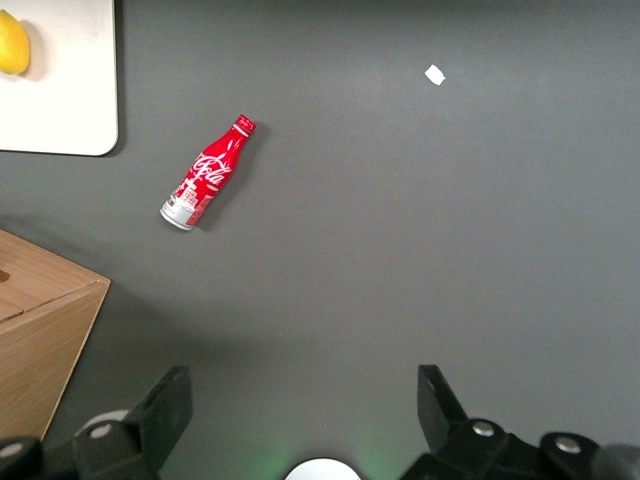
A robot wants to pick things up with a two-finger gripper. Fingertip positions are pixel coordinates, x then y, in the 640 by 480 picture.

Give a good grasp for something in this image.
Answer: [[192, 155], [233, 186]]

